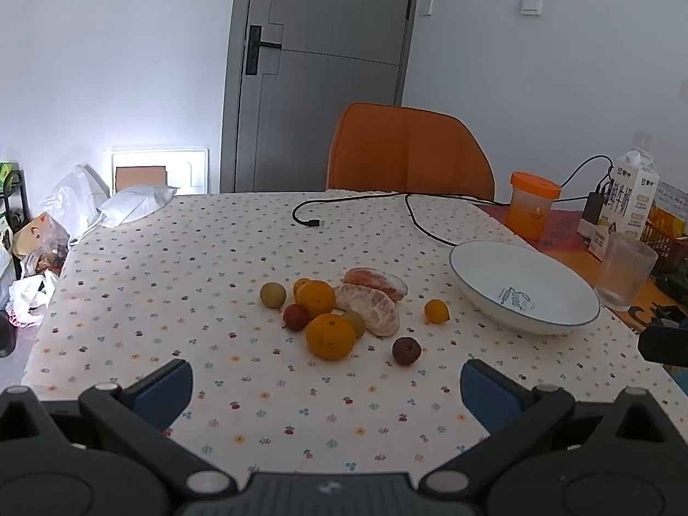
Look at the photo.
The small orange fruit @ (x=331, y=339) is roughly 4.2 cm across.
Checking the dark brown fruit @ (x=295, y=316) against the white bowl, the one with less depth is the dark brown fruit.
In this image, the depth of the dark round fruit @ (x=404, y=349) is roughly 34.9 cm.
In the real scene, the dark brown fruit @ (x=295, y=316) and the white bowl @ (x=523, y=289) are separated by 31.8 cm, point to point.
